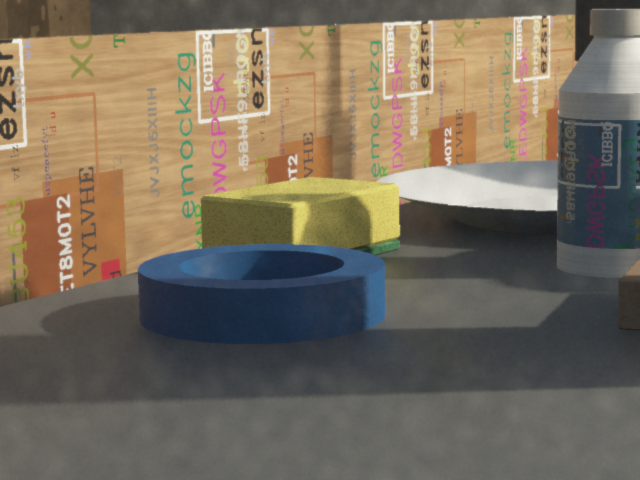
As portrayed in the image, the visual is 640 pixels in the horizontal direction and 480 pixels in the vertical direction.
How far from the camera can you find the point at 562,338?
2.032 feet

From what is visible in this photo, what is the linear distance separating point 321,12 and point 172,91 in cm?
295.1

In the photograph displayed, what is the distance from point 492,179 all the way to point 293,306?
0.46 metres

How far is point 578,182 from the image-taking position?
0.75 m

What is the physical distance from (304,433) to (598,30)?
34.8 centimetres

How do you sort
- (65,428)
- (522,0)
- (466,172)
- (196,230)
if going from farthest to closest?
(522,0), (196,230), (466,172), (65,428)

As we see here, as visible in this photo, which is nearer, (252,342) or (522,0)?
(252,342)

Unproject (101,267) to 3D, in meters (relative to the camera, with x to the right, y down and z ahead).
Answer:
(-0.194, 0.024, 1.299)

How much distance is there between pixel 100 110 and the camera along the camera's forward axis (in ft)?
4.21

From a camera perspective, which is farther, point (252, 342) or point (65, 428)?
point (252, 342)

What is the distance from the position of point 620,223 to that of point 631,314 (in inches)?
4.85

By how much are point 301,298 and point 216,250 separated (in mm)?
102

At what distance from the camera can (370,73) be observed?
1671 millimetres

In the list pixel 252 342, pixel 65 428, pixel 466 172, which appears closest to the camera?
pixel 65 428

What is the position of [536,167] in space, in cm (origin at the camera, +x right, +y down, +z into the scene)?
(15.9, -5.3, 107.4)

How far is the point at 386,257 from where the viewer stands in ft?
2.69

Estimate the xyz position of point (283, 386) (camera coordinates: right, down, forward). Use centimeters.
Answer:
(-1.4, 5.5, 54.9)

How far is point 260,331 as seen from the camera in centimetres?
61.7

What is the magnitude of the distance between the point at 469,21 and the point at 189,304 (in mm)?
1310

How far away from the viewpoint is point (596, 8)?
4.861 ft

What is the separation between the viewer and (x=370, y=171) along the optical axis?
168.7cm

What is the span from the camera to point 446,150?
1.84 meters
